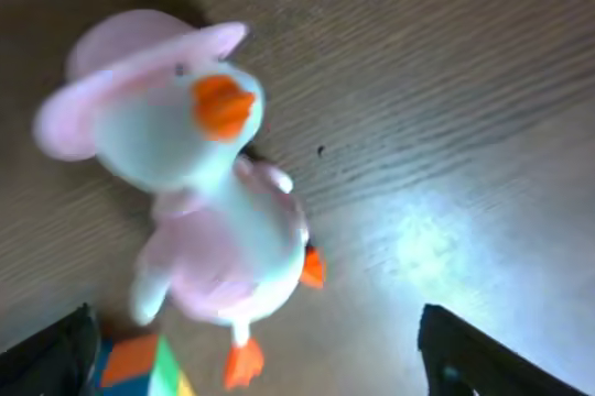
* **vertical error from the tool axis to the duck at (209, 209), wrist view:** 0.025 meters up
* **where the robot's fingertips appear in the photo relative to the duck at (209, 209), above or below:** below
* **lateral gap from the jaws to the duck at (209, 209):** 0.012 meters to the left
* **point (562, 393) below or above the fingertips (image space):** below
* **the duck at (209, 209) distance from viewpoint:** 0.103 meters
